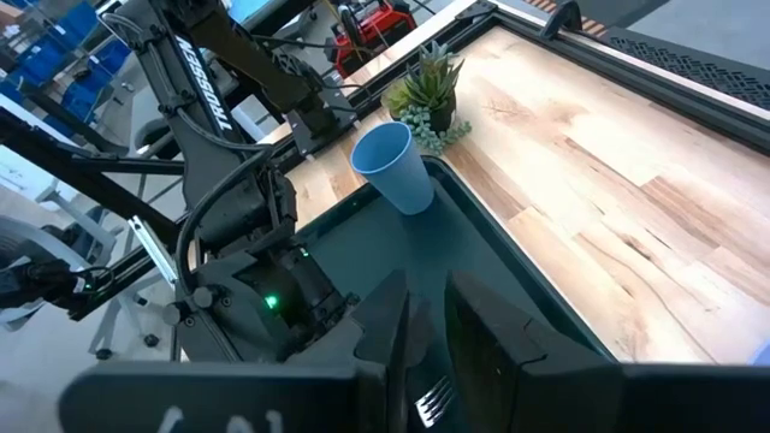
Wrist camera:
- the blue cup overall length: 4.8 in
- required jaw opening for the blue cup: 2.7 in
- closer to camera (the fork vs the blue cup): the fork
